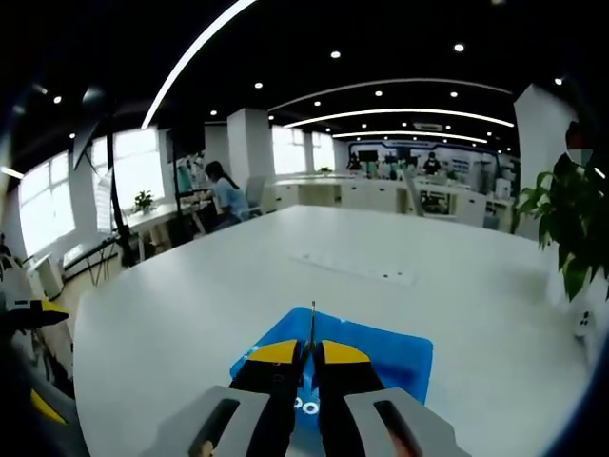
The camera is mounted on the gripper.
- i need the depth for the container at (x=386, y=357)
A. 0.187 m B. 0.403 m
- A. 0.187 m
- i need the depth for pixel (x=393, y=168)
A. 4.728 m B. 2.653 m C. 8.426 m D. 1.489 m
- A. 4.728 m
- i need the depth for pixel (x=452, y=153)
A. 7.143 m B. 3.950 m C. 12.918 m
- B. 3.950 m
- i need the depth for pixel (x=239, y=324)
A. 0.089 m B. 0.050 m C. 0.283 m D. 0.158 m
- C. 0.283 m
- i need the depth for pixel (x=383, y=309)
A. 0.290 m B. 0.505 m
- A. 0.290 m
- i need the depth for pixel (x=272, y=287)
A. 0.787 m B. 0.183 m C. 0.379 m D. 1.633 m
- C. 0.379 m
